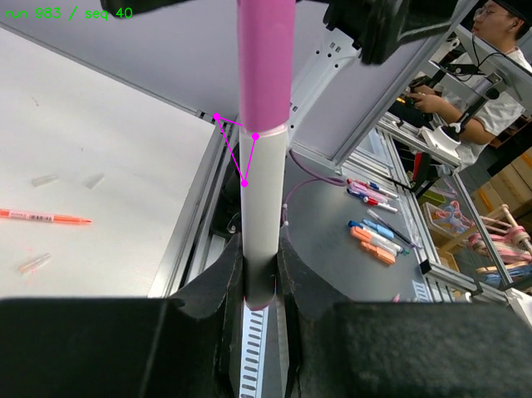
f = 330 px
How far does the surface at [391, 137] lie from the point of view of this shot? Somewhere near 1.241 m.
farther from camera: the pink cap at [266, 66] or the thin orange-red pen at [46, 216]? the thin orange-red pen
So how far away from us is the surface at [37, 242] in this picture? The camera is 0.402 m from the surface at [37, 242].
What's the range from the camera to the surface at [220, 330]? Depth: 0.061 m.
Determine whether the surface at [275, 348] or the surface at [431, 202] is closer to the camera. Going with the surface at [275, 348].
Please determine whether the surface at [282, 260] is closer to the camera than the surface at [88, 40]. Yes.
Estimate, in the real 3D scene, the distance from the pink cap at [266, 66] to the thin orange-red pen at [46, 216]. Straight line: 0.469 m.
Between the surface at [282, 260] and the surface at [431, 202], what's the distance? Approximately 2.853 m.
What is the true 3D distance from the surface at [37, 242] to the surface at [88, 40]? Approximately 0.553 m.
